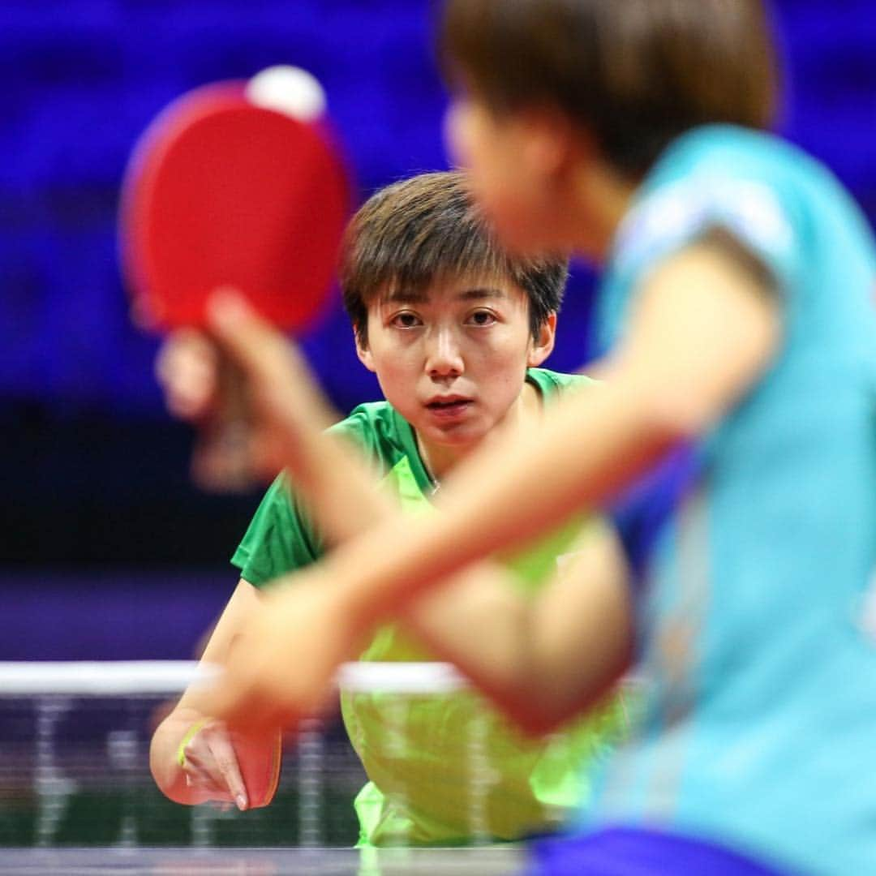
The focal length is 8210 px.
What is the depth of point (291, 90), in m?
5.949
